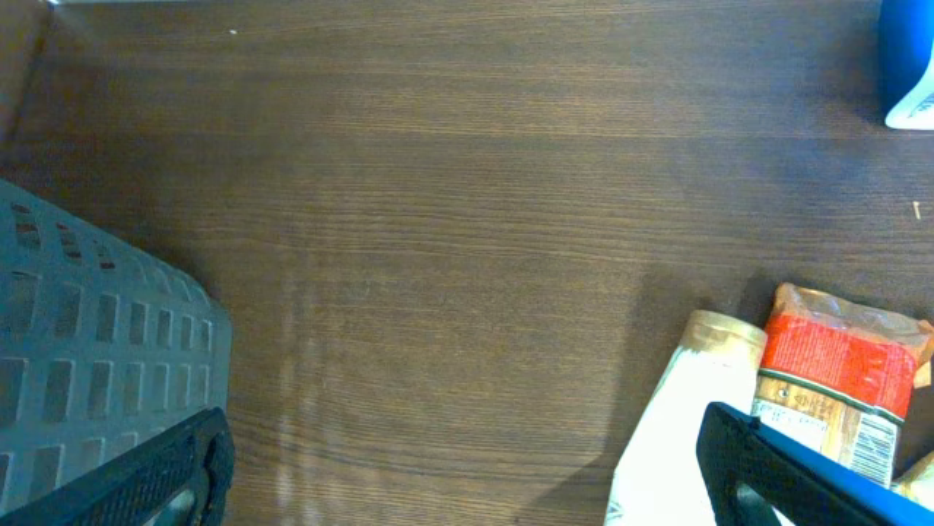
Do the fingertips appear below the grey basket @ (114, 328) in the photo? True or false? True.
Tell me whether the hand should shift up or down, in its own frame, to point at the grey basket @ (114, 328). Down.
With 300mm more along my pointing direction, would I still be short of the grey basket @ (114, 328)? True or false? False.
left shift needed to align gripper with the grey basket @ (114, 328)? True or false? True.
